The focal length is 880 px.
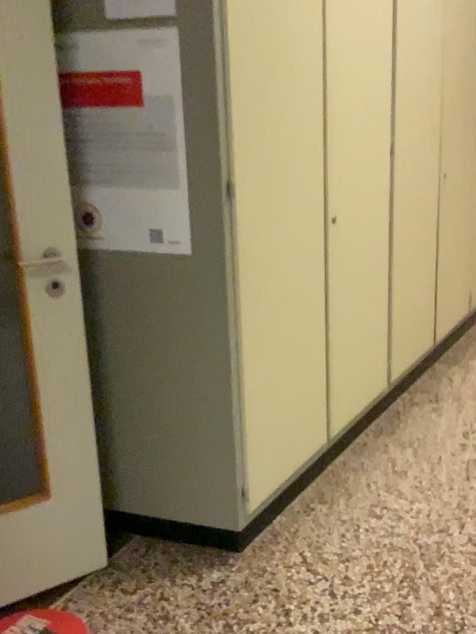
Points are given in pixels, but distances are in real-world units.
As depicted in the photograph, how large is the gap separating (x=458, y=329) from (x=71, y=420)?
2788 mm

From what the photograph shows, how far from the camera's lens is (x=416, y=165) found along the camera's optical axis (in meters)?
3.79

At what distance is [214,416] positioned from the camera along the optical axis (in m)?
2.57

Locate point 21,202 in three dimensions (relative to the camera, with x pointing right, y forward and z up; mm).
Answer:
(-553, 2273, 292)

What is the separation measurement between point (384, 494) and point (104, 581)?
101 centimetres

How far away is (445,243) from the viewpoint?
4276mm

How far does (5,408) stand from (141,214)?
86 centimetres

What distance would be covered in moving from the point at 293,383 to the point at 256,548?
55 centimetres

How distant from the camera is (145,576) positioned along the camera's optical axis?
2615 mm

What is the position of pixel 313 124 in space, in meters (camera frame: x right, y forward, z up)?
(0.24, 2.82, 0.61)

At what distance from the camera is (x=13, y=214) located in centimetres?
226

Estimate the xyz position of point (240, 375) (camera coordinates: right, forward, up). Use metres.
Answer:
(0.01, 2.57, -0.17)

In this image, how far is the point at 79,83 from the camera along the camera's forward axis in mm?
2437

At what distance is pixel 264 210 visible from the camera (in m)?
2.60

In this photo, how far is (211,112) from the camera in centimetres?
234

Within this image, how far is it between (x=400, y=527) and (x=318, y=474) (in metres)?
0.44

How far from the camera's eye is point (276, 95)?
2588 mm
